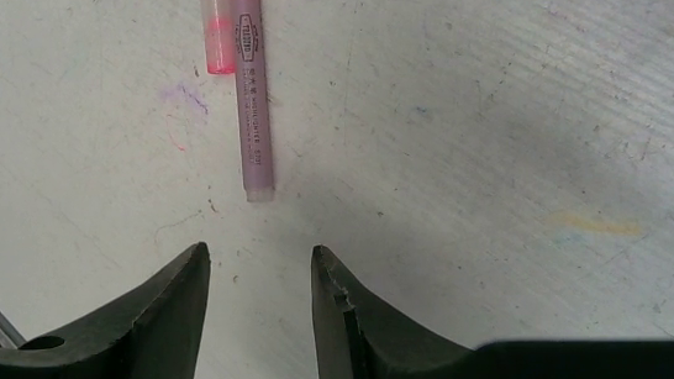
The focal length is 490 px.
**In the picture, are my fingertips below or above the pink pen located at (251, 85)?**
Below.

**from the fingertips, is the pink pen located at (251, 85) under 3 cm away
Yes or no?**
No.

